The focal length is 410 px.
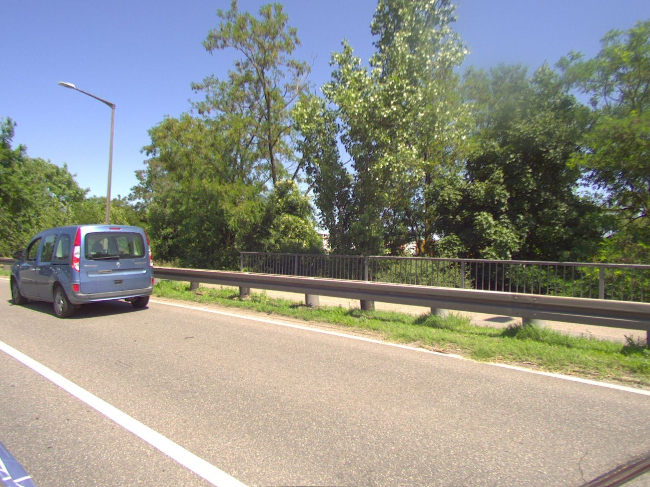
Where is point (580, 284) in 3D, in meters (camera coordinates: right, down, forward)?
(5.69, 0.90, 9.26)

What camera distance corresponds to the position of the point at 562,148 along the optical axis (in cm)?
1200

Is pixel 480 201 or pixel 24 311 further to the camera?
pixel 480 201

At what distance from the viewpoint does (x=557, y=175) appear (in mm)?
12414

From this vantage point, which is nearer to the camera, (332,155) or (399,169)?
(399,169)

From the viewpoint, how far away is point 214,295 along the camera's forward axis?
31.8 ft

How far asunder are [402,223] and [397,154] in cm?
785

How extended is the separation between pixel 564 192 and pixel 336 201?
22.8ft

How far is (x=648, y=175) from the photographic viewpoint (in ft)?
31.8

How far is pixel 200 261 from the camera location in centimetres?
1698

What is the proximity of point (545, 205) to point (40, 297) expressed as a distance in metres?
13.2

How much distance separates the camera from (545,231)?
11513 millimetres

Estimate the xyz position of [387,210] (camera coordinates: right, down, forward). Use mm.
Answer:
(1733, -907, 11366)

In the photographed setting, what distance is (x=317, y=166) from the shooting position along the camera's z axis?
11.8 metres

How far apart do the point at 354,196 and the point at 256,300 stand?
4166mm

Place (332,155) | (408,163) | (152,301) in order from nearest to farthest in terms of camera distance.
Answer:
(152,301) → (408,163) → (332,155)

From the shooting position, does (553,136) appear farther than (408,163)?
Yes

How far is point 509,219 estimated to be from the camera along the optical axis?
11.8 metres

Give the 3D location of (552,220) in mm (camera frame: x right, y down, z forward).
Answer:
(7645, -757, 13949)

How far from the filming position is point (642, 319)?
463cm

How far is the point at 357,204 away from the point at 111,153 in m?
15.7

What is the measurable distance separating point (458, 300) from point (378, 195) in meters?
5.49

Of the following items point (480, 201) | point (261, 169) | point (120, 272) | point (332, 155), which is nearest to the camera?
point (120, 272)
